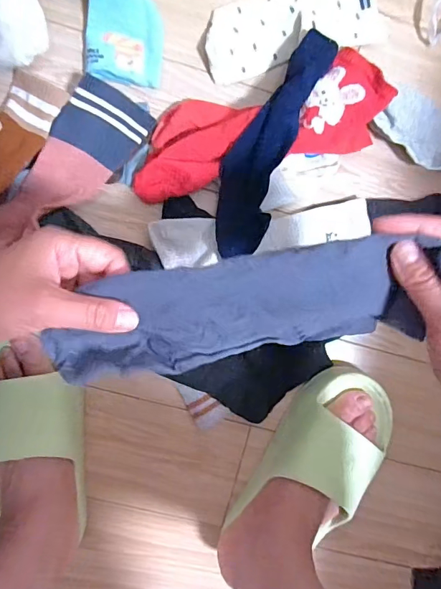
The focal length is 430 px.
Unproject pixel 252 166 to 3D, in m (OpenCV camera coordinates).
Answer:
(0.032, -0.130, 0.428)

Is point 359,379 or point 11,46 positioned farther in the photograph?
point 359,379

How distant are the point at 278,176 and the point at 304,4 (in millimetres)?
190

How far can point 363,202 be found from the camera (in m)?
0.483

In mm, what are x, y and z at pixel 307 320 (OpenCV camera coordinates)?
(60, 17, 302)

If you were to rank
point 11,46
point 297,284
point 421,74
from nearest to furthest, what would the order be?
point 297,284
point 11,46
point 421,74

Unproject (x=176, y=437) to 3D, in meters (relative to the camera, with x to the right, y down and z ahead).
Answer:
(-0.051, 0.165, 0.503)

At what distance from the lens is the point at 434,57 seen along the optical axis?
0.479 metres

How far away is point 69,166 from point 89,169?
19 millimetres

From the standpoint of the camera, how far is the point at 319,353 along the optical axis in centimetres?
49.7

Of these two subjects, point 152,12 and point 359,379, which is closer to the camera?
point 152,12

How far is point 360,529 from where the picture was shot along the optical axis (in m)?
0.559

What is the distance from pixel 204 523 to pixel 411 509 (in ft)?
0.817

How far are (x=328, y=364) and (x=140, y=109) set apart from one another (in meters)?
0.347

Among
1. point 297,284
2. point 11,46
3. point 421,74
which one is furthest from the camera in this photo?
point 421,74

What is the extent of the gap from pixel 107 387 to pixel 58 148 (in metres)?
0.253

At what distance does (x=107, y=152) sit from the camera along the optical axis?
17.06 inches

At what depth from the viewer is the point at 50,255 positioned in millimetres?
274

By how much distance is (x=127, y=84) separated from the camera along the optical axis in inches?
17.33

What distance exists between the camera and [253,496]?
0.487 m

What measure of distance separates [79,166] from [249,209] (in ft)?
0.601

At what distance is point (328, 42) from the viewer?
426 mm
